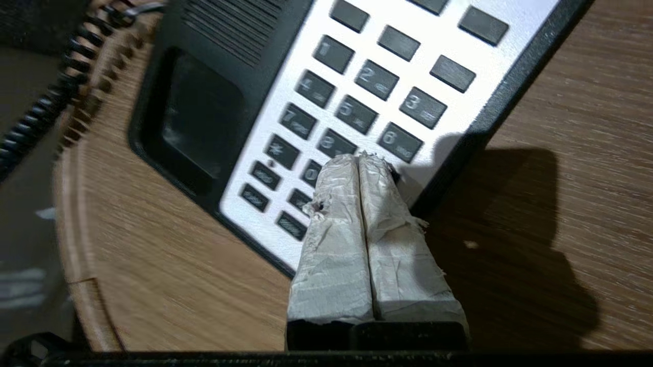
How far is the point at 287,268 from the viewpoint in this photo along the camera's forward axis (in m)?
0.148

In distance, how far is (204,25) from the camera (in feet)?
0.477
